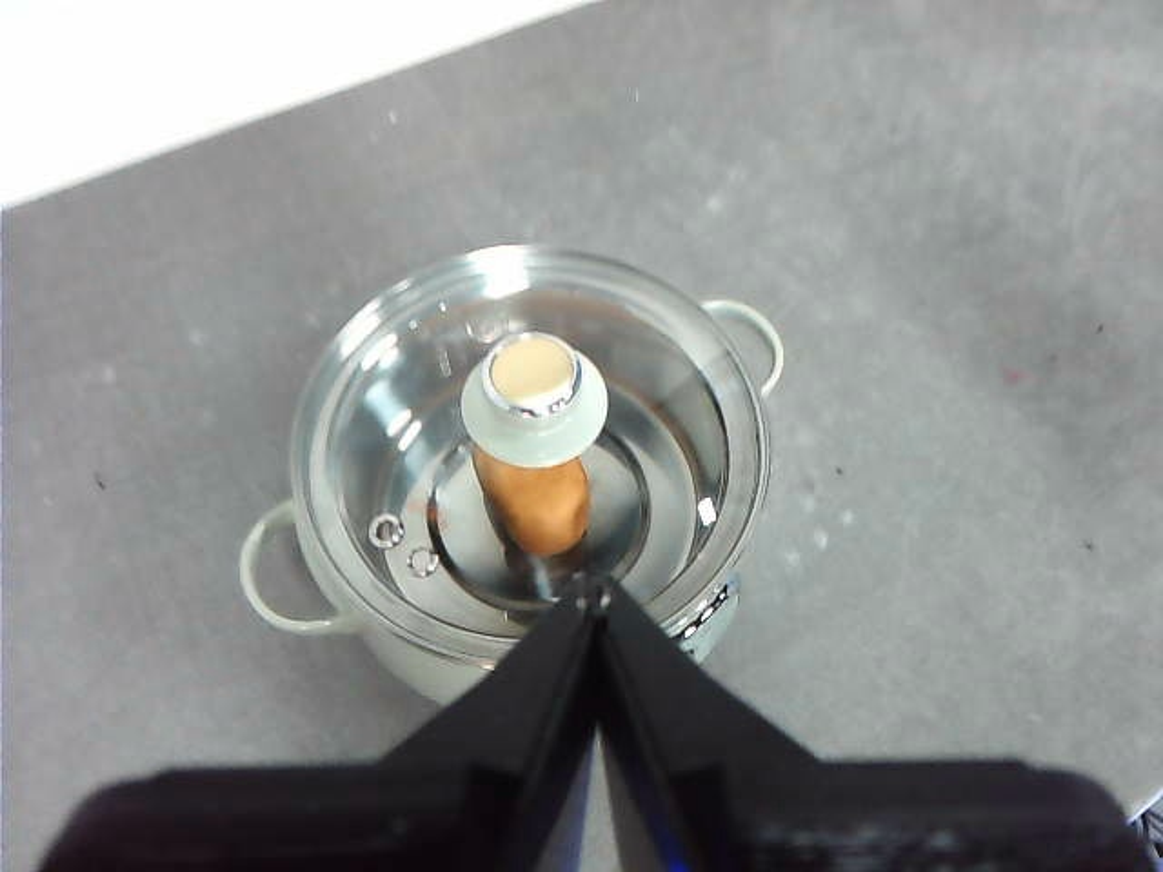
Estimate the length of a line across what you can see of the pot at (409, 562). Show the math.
Real size ≈ 23.6 cm
Opposite edges: (299, 405), (740, 552)
Size in the image = √((740 − 299)² + (552 − 405)²) = 465 px
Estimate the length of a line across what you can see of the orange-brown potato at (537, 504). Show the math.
Real size ≈ 5.6 cm
Opposite edges: (490, 500), (588, 509)
Size in the image = √((588 − 490)² + (509 − 500)²) = 98 px
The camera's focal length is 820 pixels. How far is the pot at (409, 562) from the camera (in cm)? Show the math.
Distance from the camera = focal length × real size / size in the image = 820 × 23.6 / 465 = 41.6 cm
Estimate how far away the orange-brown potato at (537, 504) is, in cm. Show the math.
Distance from the camera = focal length × real size / size in the image = 820 × 5.6 / 98 = 46.9 cm
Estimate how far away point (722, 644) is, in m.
0.52
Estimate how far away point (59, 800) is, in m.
0.47
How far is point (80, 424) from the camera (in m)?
0.58
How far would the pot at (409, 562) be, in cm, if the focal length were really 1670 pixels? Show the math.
Distance from the camera = focal length × real size / size in the image = 1670 × 23.6 / 465 = 84.8 cm
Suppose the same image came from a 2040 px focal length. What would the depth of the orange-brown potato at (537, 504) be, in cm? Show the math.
Distance from the camera = focal length × real size / size in the image = 2040 × 5.6 / 98 = 116.6 cm
